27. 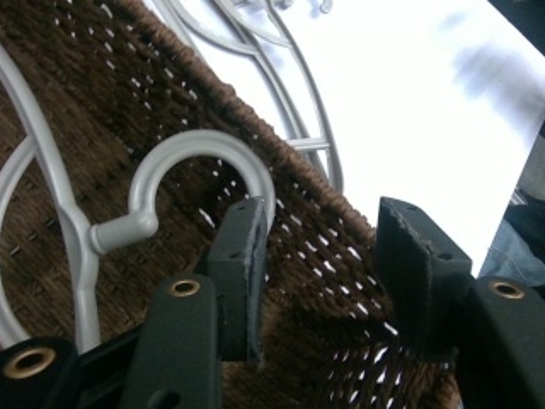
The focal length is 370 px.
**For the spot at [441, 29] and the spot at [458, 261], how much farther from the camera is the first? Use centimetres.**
About 40.3 centimeters

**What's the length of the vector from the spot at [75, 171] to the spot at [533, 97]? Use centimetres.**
About 57.8 centimeters

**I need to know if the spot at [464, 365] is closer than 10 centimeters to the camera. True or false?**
True

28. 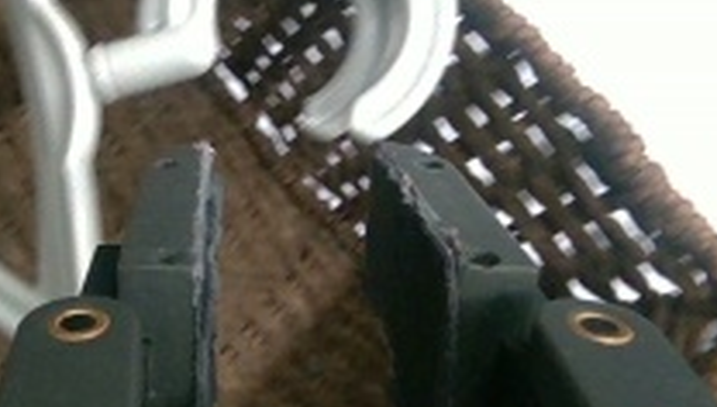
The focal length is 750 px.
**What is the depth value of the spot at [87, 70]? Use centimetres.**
About 16.4 centimeters

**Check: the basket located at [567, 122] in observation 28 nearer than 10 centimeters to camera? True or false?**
False

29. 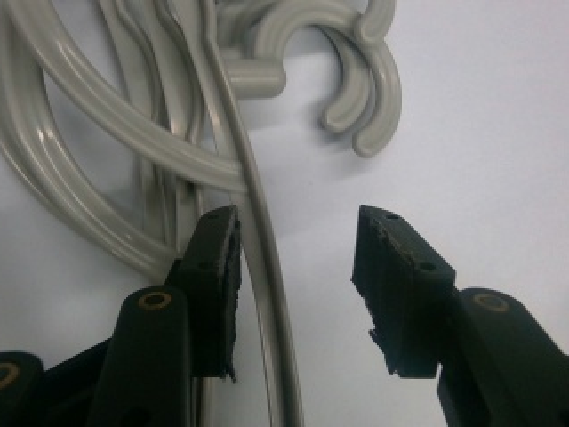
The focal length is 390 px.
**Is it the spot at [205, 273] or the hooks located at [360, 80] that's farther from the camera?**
The hooks located at [360, 80]

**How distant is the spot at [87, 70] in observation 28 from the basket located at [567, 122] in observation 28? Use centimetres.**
About 11.4 centimeters

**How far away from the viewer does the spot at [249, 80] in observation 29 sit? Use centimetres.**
About 10.7 centimeters

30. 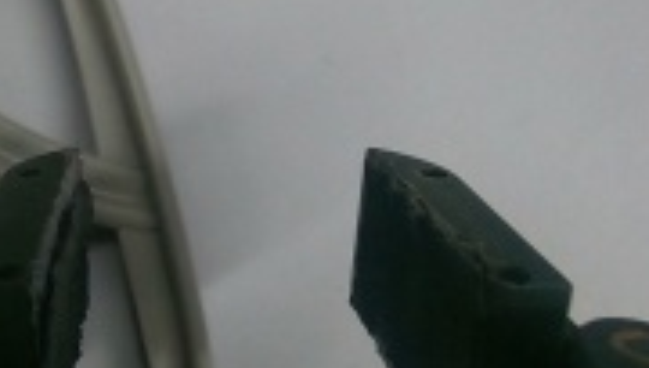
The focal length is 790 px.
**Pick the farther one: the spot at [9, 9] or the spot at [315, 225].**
The spot at [315, 225]

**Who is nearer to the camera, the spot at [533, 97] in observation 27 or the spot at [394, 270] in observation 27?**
The spot at [394, 270] in observation 27

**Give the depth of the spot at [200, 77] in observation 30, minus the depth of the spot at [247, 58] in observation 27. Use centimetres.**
-19.4 centimeters

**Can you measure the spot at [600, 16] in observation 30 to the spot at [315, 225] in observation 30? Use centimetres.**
About 9.4 centimeters

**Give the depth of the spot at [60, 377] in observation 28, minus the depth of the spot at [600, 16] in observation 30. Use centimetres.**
-13.6 centimeters

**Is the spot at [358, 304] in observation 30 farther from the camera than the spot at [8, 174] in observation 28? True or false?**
False

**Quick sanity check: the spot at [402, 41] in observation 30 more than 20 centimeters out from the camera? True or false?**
False

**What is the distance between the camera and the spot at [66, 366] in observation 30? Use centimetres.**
About 8.1 centimeters

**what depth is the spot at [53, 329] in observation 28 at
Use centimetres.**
About 6.6 centimeters

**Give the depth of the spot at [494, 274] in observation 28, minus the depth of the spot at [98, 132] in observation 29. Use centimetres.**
-4.4 centimeters

